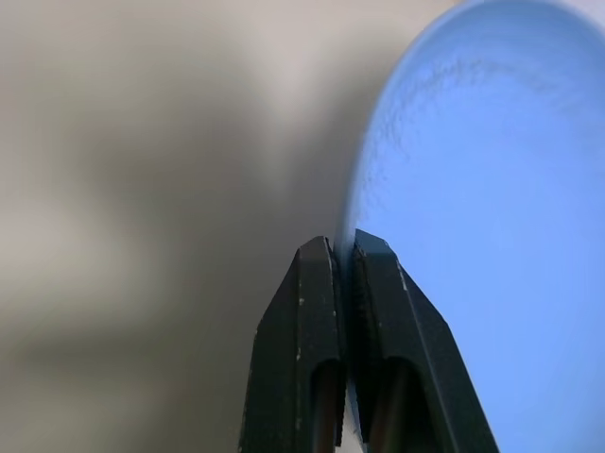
Between pixel (115, 262) and pixel (468, 260), the one more in the foreground is pixel (115, 262).
Between pixel (322, 342) and pixel (52, 258), the one lying at greater depth is pixel (52, 258).
From the lens, pixel (456, 49) is about 126 millimeters away.
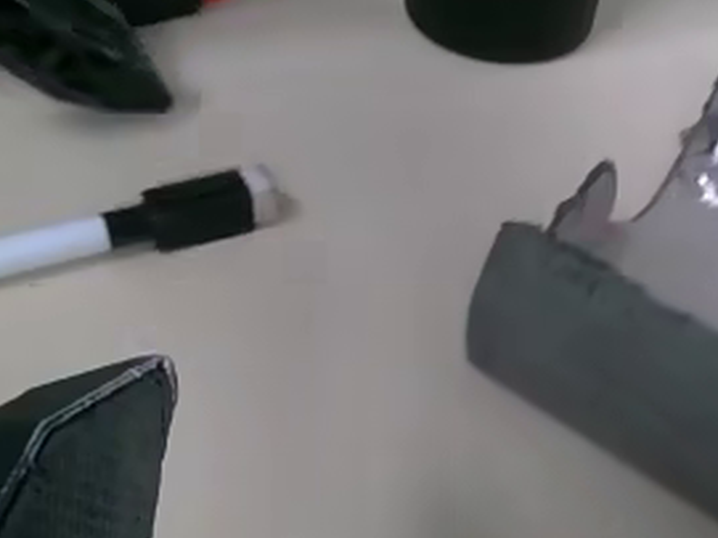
Between pixel (120, 56) and pixel (565, 531), the one more in the foreground is pixel (565, 531).
Between pixel (75, 412) and pixel (88, 64), the one lying at greater depth is pixel (88, 64).
From the lens, pixel (41, 491) is about 72 millimeters away.
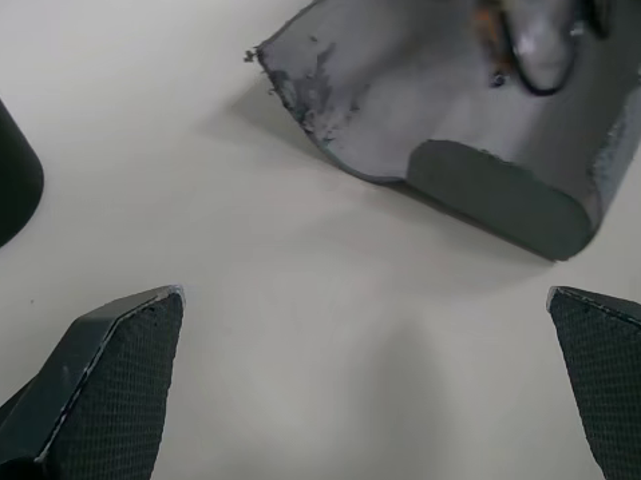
Between pixel (316, 199) and pixel (633, 368), the one more in the foreground is pixel (633, 368).
Between pixel (316, 391) and pixel (270, 145), the one lying at greater depth is pixel (270, 145).
From the lens, pixel (580, 217) is about 140 millimeters away.
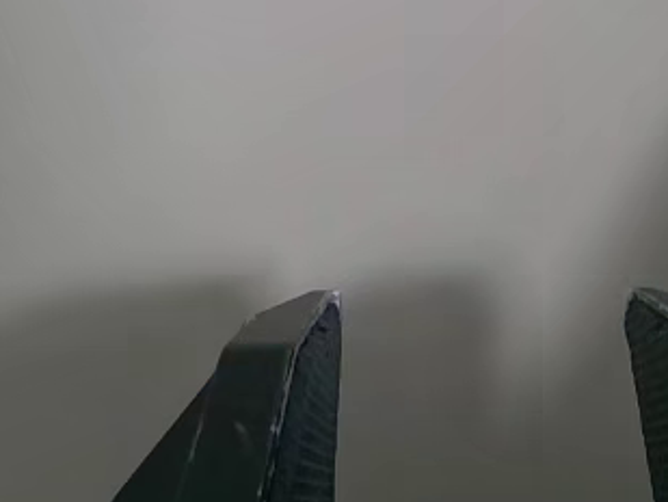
From the lens, pixel (509, 321) is about 122 millimeters away.
